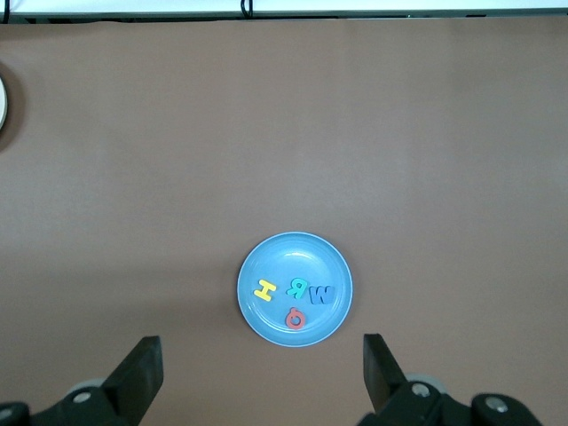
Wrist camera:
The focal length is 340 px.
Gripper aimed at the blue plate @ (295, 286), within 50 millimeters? no
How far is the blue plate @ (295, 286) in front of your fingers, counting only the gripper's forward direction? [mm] about 429 millimeters
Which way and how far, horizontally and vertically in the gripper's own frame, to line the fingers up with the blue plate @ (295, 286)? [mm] right: 31 millimeters, down: 117 millimeters
